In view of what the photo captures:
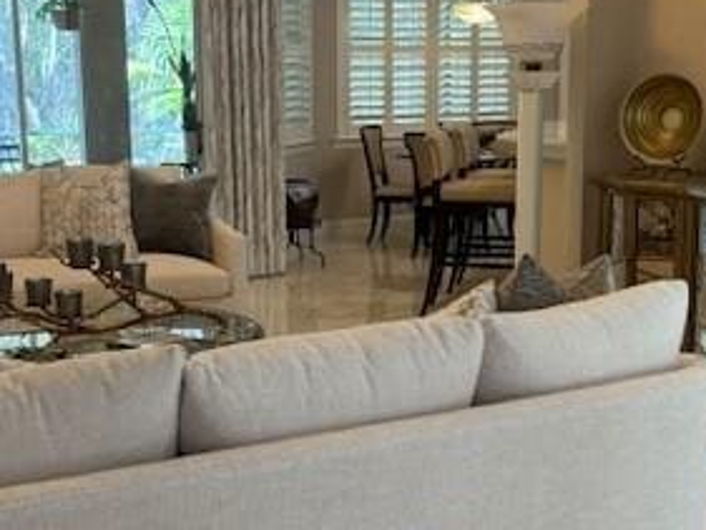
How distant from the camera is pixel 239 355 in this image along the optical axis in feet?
6.97

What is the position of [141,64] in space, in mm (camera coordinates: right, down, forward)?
(-1370, -1306, 7219)

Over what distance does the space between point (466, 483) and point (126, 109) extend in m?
5.52

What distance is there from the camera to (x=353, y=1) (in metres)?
9.10

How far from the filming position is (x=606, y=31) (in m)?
4.92

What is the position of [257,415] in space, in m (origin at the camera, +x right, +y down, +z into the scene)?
(-0.18, 0.28, 2.07)

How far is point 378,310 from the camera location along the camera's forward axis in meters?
6.53

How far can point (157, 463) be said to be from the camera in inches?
77.4

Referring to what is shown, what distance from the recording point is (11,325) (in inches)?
154

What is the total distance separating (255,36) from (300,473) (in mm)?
5621

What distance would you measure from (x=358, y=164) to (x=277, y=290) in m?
2.49

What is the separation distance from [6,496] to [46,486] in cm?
7

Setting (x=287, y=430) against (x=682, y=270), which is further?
(x=682, y=270)

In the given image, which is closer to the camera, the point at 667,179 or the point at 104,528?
the point at 104,528

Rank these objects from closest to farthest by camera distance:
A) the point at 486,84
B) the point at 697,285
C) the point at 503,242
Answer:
the point at 697,285
the point at 503,242
the point at 486,84

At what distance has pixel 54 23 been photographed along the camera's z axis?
22.7ft

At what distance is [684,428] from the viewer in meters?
2.47

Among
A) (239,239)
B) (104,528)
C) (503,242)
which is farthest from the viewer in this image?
(503,242)

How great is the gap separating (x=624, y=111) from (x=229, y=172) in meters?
3.22

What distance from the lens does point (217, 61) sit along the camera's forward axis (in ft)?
23.6

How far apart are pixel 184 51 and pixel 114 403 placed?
18.3 feet

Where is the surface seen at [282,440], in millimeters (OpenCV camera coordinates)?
(-130, 324, 2061)

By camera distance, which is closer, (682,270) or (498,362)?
(498,362)
